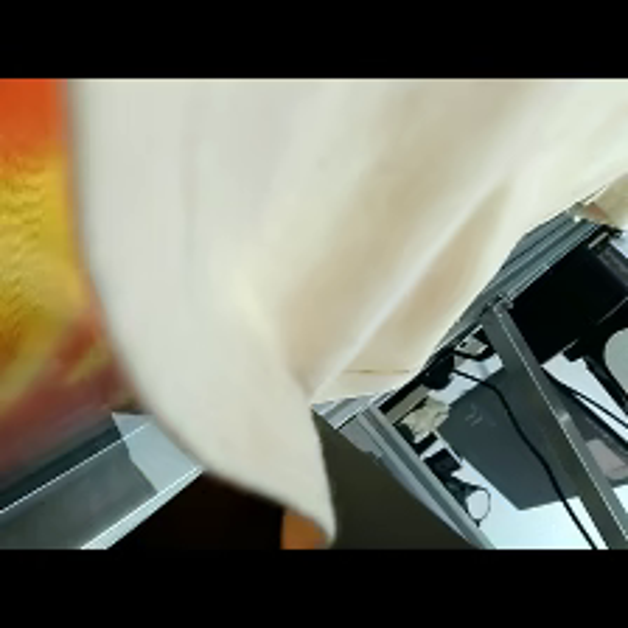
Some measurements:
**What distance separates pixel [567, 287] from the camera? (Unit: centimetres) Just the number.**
64.1

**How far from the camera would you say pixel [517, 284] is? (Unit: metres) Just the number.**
0.565

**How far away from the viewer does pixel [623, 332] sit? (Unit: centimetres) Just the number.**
61.3

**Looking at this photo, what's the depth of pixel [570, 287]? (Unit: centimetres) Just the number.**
64.0

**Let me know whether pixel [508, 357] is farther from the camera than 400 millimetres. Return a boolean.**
true

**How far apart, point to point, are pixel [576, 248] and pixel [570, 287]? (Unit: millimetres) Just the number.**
38

